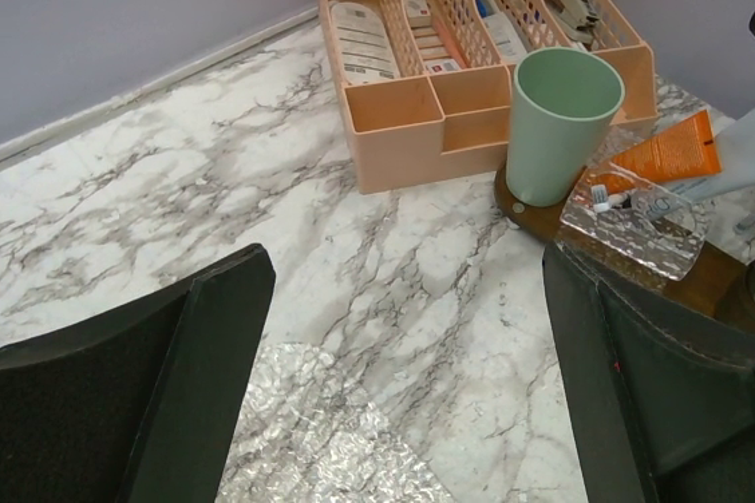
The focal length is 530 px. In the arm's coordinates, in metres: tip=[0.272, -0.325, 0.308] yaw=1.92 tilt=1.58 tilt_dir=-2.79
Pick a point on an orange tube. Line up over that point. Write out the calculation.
Orange tube: at (678, 154)
Going straight down, the gripper lands at: (401, 479)
Offset right in the picture: about 0.196 m
Offset up in the picture: about 0.185 m
Picture right, in the arm's axes = (cos(yaw), sin(yaw)) = (cos(1.92), sin(1.92)) = (-0.342, 0.940)
Picture up, in the arm's axes = (-sin(yaw), cos(yaw)) = (-0.940, -0.342)
Move = offset right * picture right + offset up * picture up = 0.196 * (-0.342, 0.940) + 0.185 * (-0.940, -0.342) = (-0.241, 0.121) m
Goal = tip + move = (0.272, -0.325) + (-0.241, 0.121) = (0.031, -0.204) m
Distance to move = sqrt((-0.241)^2 + 0.121^2) = 0.270 m
Lined up before the move (within 0.02 m)? 0.270 >= 0.02, so no
